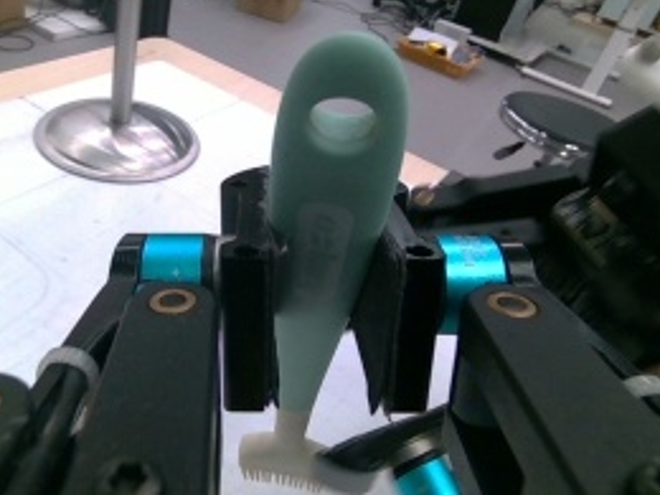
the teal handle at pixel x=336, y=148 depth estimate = 3 inches.
